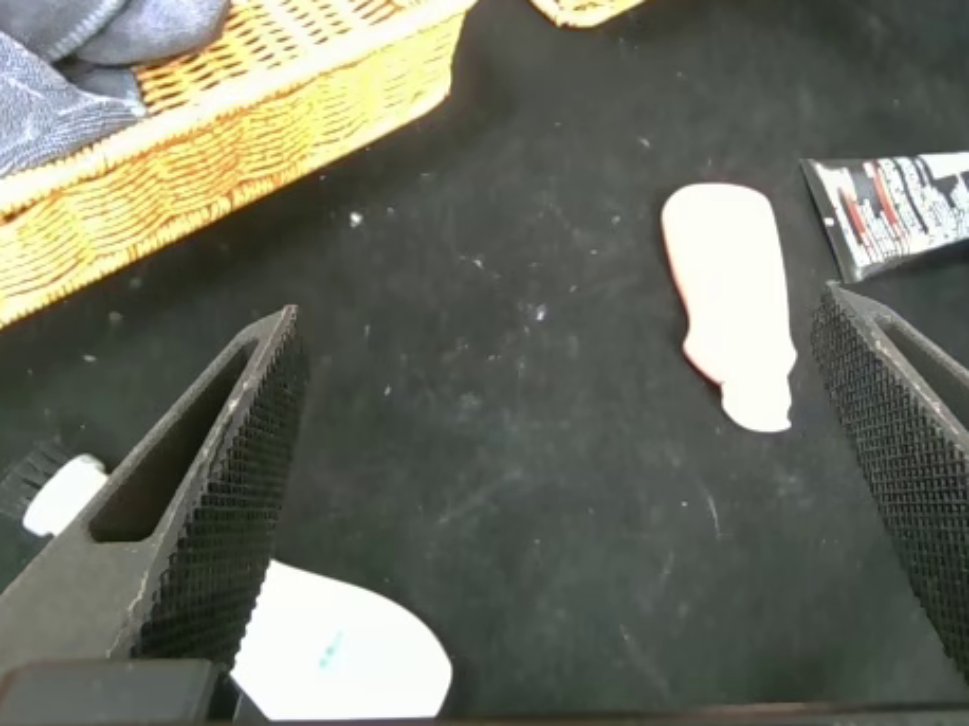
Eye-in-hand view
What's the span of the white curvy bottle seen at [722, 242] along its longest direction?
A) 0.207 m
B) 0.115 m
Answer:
B) 0.115 m
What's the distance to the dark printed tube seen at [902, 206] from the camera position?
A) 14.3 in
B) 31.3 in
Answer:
A) 14.3 in
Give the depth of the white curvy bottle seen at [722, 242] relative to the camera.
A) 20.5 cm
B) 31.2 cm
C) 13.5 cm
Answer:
B) 31.2 cm
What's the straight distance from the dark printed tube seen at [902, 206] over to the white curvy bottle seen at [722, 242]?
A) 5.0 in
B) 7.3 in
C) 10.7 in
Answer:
A) 5.0 in
